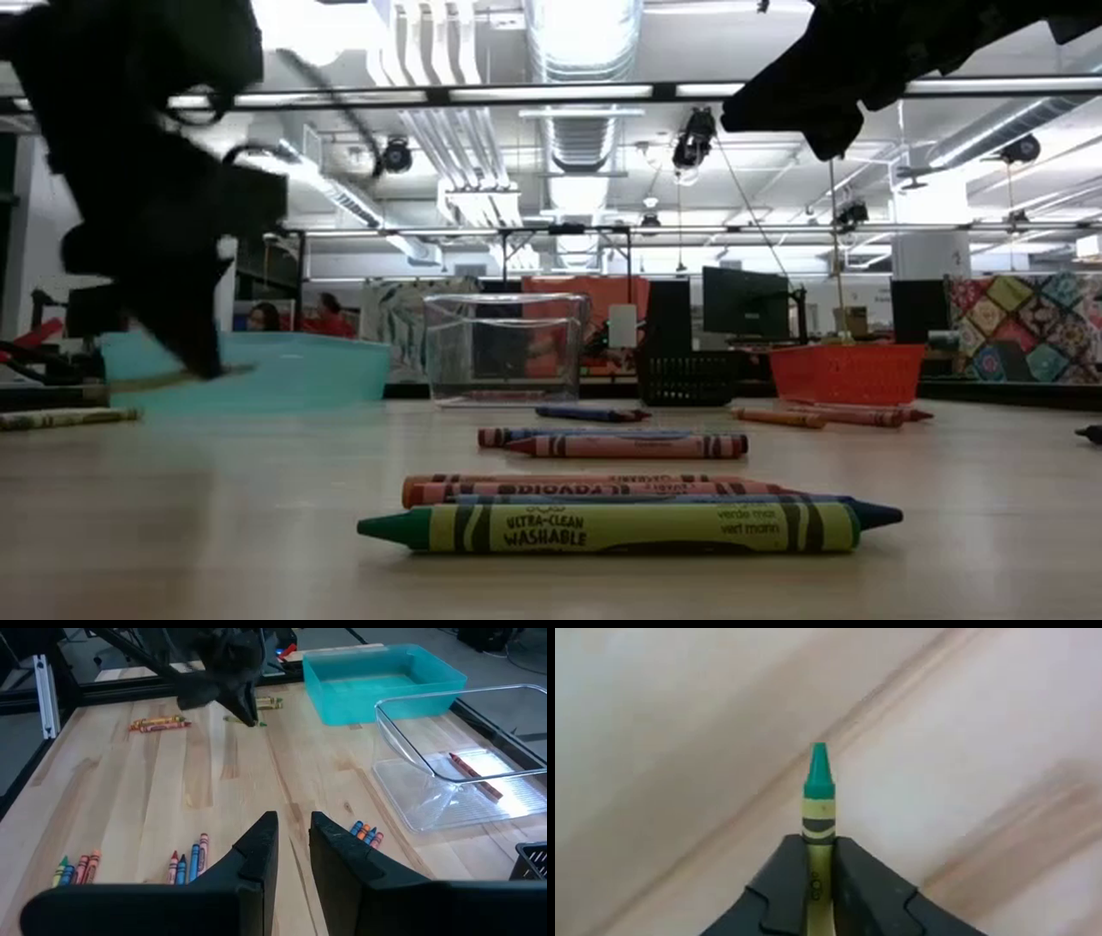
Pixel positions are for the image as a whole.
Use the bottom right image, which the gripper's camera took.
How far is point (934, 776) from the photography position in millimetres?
146

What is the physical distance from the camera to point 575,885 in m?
0.132

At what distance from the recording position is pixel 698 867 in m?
0.137

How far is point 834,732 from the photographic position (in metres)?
0.144

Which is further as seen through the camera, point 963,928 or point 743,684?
point 743,684

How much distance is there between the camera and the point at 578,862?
0.133 m

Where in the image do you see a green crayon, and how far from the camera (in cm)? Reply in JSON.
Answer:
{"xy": [817, 792], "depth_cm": 10.0}

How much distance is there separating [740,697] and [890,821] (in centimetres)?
6.6

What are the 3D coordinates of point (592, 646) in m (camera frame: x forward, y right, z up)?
(0.139, -0.082, 0.048)

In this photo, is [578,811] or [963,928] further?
[578,811]

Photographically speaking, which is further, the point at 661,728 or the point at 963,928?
the point at 661,728

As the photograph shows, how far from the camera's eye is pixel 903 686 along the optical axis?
14.8 cm

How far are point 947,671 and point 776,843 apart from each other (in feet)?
0.271

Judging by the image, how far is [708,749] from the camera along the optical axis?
14.0 cm

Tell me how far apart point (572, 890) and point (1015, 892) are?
0.148m

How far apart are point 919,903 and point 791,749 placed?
3.21 inches

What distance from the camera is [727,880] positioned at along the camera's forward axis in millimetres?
138

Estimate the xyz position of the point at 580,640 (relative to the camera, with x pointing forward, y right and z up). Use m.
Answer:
(0.138, -0.087, 0.050)
